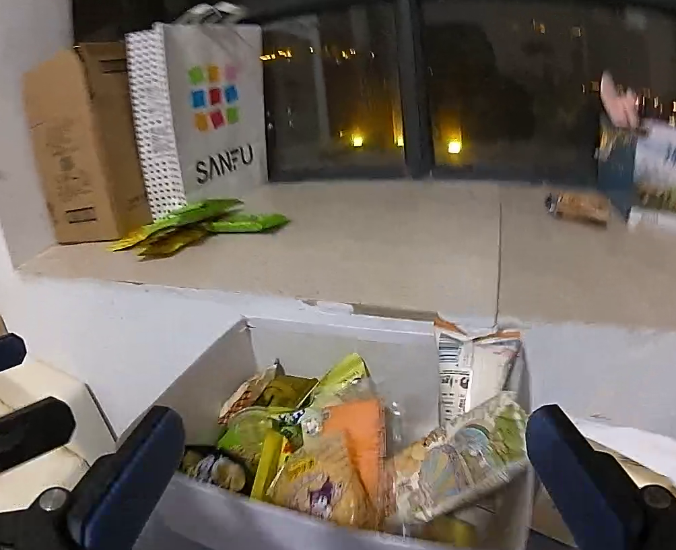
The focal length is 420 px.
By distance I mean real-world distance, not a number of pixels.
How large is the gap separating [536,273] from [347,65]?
2.150ft

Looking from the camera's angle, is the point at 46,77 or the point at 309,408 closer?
the point at 309,408

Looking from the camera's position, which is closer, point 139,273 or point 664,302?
point 664,302

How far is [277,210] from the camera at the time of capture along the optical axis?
2.456ft

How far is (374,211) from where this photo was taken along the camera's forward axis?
0.681m

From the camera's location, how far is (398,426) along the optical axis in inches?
12.09

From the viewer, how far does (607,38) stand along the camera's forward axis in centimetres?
59.6

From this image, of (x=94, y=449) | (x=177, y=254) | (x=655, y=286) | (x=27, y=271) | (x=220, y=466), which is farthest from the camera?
(x=94, y=449)

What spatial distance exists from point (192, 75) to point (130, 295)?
0.456 metres

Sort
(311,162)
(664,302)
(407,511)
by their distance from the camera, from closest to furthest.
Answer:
(407,511) → (664,302) → (311,162)

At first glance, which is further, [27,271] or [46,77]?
[27,271]

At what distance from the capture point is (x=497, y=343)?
12.64 inches

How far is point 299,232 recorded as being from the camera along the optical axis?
623 mm

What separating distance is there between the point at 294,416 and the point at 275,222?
1.221 ft

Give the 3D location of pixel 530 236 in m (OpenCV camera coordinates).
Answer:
(0.262, -0.055, 0.522)

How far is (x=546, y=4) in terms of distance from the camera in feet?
2.032

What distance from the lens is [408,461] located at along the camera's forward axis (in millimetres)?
276

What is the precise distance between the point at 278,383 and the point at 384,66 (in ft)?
2.318

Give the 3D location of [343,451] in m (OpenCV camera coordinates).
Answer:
(0.004, 0.128, 0.281)

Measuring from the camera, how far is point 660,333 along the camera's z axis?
29.4cm

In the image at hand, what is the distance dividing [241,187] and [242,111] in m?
0.176

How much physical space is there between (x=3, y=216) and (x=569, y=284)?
990mm

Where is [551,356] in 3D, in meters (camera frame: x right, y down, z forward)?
(0.198, 0.075, 0.343)
